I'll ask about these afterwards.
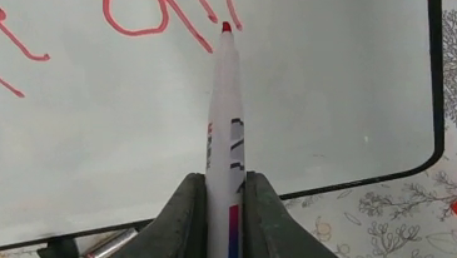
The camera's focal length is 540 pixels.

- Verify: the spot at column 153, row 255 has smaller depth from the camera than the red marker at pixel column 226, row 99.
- Yes
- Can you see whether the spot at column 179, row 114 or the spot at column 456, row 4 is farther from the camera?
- The spot at column 456, row 4
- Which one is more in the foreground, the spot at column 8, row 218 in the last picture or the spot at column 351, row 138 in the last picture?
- The spot at column 351, row 138 in the last picture
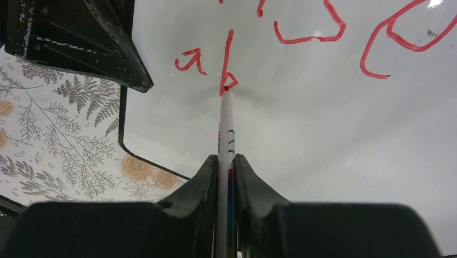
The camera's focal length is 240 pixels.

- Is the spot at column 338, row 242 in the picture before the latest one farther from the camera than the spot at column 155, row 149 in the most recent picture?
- Yes
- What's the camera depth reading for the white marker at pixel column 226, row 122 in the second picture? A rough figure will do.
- 15 centimetres
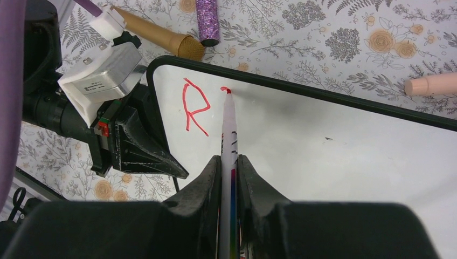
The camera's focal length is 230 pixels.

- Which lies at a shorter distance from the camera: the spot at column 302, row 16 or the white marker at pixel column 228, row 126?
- The white marker at pixel column 228, row 126
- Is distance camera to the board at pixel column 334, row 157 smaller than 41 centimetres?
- Yes
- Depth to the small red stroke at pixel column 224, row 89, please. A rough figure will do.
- 17 centimetres
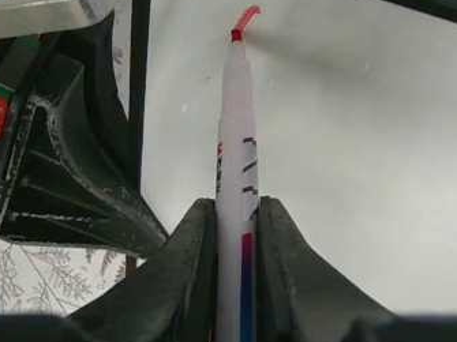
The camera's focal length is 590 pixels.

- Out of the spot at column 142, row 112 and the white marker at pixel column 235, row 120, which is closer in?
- The white marker at pixel column 235, row 120
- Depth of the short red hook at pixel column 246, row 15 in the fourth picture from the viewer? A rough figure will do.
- 15 centimetres
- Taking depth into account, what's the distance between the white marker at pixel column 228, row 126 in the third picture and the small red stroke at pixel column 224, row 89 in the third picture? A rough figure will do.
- 4 centimetres
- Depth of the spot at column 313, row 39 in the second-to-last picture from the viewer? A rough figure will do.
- 41 centimetres
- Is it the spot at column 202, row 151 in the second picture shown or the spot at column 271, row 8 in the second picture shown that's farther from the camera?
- The spot at column 202, row 151 in the second picture shown
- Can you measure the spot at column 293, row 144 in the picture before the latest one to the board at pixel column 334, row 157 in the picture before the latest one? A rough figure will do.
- 4 centimetres
